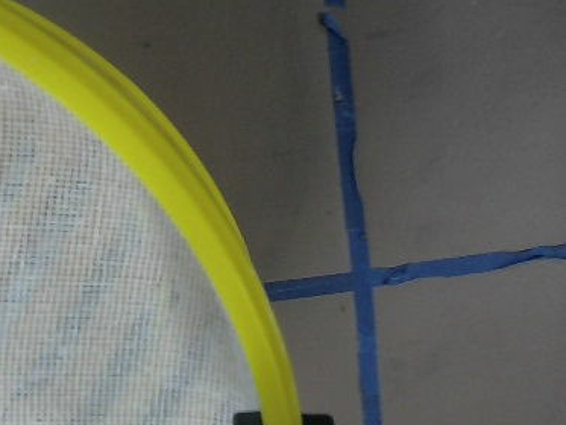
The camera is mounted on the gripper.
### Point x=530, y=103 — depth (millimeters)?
357 mm

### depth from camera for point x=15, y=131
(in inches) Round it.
5 in

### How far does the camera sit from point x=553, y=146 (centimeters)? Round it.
36 cm

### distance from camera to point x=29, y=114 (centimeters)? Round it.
14 cm

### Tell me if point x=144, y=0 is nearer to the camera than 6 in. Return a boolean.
False

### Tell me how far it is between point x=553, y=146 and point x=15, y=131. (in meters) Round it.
0.29 m

